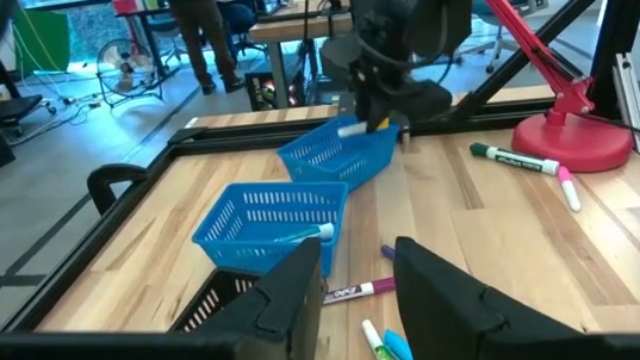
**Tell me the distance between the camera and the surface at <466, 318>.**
Around 0.2 ft.

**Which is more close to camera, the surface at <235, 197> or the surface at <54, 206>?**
The surface at <235, 197>.

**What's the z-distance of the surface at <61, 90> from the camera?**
Around 15.2 ft.

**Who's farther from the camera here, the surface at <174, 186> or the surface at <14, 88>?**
The surface at <14, 88>.

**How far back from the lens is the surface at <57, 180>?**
Around 9.1 ft.

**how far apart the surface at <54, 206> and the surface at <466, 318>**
Around 9.7 ft.

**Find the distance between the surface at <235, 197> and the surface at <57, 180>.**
Around 9.5 ft.

